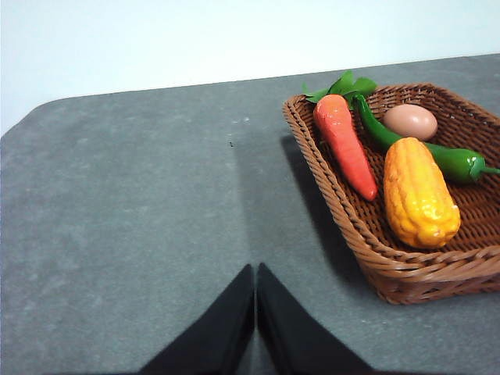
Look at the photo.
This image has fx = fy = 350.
Camera distance of the carrot seen at column 345, row 145? (in millimeters) -> 360 mm.
What's the along-axis gap between the gripper tips and the corn seen at column 418, row 192? (in millimeters) -> 141 mm.
Would moving the gripper 49 mm in its pointing direction leave it still before the basket seen at column 344, row 211? -> Yes.
